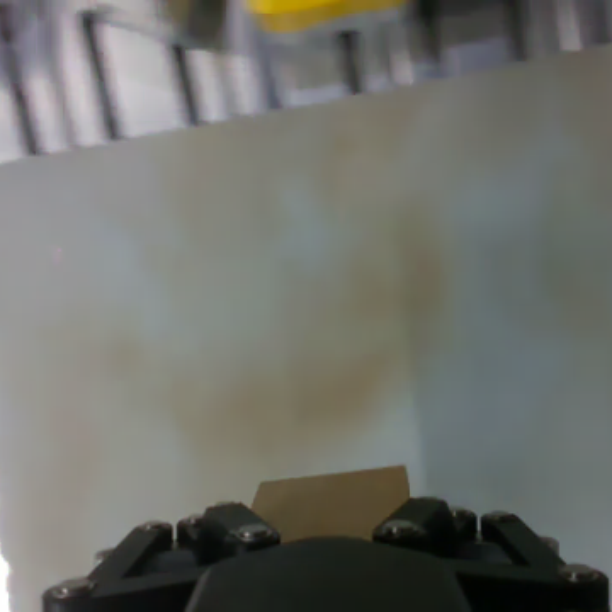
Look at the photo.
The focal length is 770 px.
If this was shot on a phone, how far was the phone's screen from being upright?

82 degrees.

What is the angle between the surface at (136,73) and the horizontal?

2 degrees.

